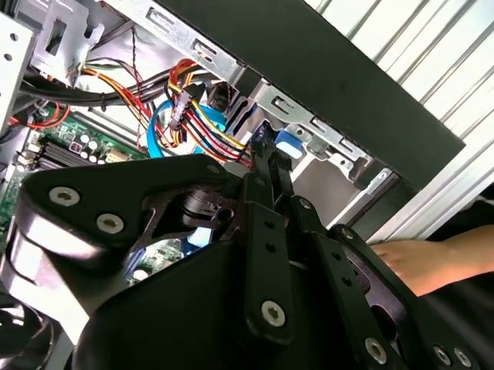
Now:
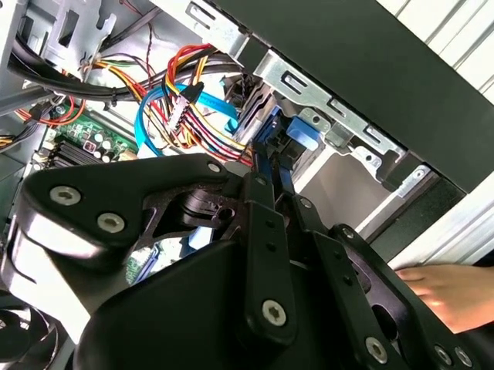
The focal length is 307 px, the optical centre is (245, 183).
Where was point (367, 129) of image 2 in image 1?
[342, 141]
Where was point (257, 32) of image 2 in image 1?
[251, 65]
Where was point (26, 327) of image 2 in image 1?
[20, 323]
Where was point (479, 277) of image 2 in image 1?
[432, 251]
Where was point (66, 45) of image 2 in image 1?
[54, 53]
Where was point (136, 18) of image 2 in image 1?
[119, 23]
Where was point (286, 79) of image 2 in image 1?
[276, 102]
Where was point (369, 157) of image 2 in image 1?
[343, 162]
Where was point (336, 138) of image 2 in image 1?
[316, 145]
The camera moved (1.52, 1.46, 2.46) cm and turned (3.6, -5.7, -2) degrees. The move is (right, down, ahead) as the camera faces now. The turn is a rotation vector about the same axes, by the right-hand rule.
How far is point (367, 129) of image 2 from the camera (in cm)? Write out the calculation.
Match in image 1: (342, 141)
Lens distortion: small
Corrected for the turn = (342, 141) rotated by (-3.6, 5.7, 2) degrees = (377, 163)
Disparity in y = 163 - 129 = 34 px
Pixels from centre = 163 - 183 = -20 px
Depth = (focal length · move down - pixels from centre · move ahead) / disparity = (307 · 1.46 - (-20) · 2.46) / 34 = (448.22 - (-49.2)) / 34 = 497.42 / 34 = 14.6 cm
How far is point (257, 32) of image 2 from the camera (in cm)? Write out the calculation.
Match in image 1: (251, 65)
Lens distortion: small
Corrected for the turn = (251, 65) rotated by (-3.6, 5.7, 2) degrees = (285, 87)
Disparity in y = 87 - 32 = 55 px
Pixels from centre = 87 - 183 = -96 px
Depth = (focal length · move down - pixels from centre · move ahead) / disparity = (307 · 1.46 - (-96) · 2.46) / 55 = (448.22 - (-236.16)) / 55 = 684.38 / 55 = 12.4 cm
